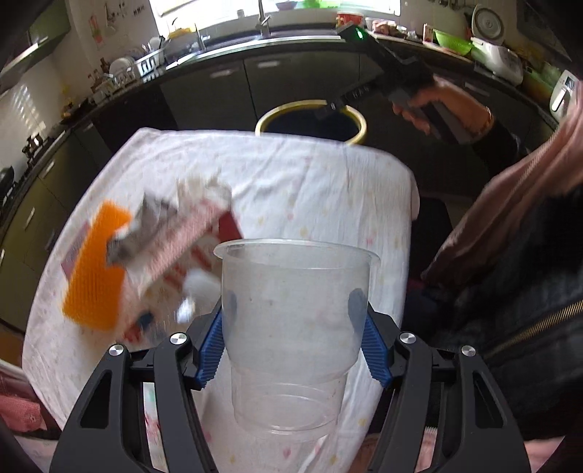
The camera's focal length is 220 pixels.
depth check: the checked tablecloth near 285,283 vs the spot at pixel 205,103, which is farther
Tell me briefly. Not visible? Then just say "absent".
absent

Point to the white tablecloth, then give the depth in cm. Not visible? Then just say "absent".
310,193, 26 cm

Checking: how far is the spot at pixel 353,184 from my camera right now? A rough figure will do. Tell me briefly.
The spot at pixel 353,184 sits about 26 cm away.

